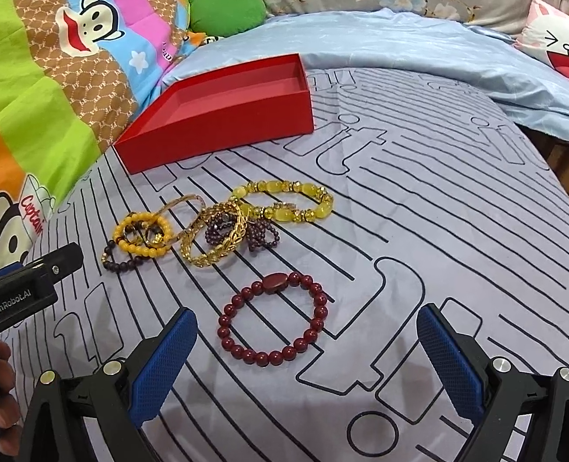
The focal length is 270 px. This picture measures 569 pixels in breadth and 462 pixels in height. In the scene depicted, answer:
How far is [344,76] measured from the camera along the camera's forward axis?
0.407 m

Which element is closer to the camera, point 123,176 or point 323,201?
point 323,201

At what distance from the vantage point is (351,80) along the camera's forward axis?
0.392m

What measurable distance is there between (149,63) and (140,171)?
0.405m

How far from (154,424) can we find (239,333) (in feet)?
0.271

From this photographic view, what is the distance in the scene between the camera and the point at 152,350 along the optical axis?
0.079m

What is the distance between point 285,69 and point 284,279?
0.411m

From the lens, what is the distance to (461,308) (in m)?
0.132

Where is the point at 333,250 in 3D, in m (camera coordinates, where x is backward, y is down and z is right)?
(-0.180, 0.013, 0.033)

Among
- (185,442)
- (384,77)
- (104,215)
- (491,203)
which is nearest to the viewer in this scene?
(185,442)

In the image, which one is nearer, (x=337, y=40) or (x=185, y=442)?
(x=185, y=442)

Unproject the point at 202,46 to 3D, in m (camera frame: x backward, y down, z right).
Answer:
(-0.796, -0.672, -0.317)

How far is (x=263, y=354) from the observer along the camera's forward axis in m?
0.138

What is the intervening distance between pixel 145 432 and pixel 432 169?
299 millimetres

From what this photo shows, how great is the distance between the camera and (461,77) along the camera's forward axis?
37.9 cm

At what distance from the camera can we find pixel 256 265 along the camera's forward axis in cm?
18.5

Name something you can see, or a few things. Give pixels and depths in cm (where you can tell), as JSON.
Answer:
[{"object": "light blue blanket", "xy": [438, 53], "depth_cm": 41.6}, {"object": "pink cartoon pillow", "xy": [564, 48]}, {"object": "empty red box", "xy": [219, 114], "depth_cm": 25.8}, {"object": "dark red bead bracelet", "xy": [273, 320]}]

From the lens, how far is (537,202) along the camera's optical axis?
0.165 meters
